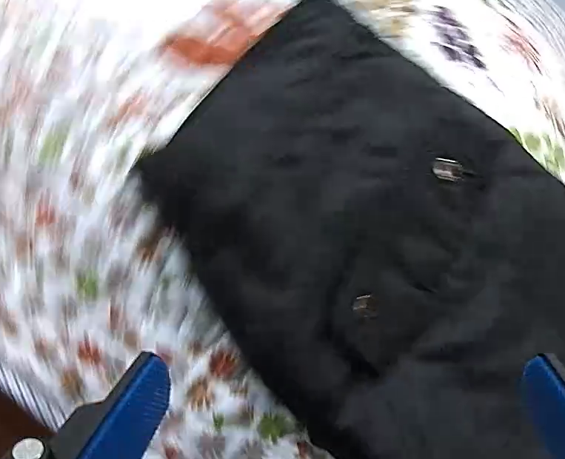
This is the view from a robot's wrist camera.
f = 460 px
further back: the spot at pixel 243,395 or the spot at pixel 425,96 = the spot at pixel 425,96
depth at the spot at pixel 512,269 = 212 millimeters
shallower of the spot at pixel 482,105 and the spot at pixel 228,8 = the spot at pixel 228,8
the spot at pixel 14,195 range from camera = 173 millimeters
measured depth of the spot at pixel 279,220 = 181 millimeters
